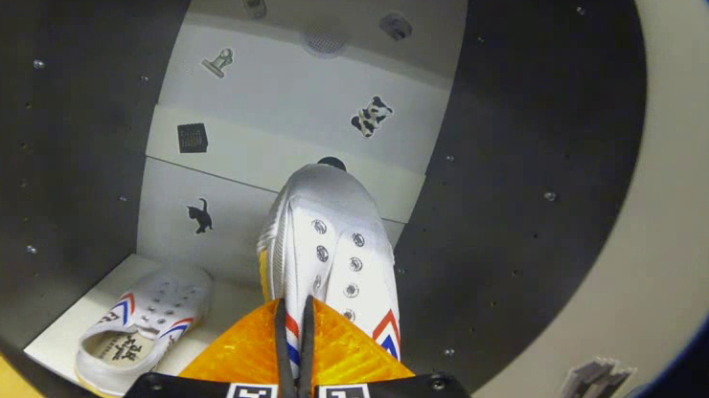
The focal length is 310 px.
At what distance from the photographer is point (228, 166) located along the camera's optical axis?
0.347 metres

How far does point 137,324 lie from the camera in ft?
0.670

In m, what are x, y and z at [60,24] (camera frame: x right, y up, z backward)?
(-0.189, 0.132, -0.103)

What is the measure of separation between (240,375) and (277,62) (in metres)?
0.354

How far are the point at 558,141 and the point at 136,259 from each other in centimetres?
48.3

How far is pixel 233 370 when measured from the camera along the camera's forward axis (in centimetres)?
8.0

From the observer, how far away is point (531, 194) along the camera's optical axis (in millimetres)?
206

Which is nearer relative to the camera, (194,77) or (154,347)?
(154,347)

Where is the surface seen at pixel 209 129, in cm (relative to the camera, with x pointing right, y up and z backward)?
(-16.8, 9.3, -33.1)

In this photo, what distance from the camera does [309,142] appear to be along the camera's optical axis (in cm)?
35.7

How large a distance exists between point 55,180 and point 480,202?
36.2cm

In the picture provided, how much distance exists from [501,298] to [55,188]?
357 mm

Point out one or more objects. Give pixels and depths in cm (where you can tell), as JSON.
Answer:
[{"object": "cabinet floor", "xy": [63, 330], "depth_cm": 17.3}, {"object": "white shoe", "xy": [331, 249]}]

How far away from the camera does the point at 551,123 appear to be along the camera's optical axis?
7.61 inches

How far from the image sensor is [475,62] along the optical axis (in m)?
0.321

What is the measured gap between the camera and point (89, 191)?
22.0 cm

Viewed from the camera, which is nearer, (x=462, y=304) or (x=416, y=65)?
(x=462, y=304)

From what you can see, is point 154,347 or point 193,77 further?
point 193,77
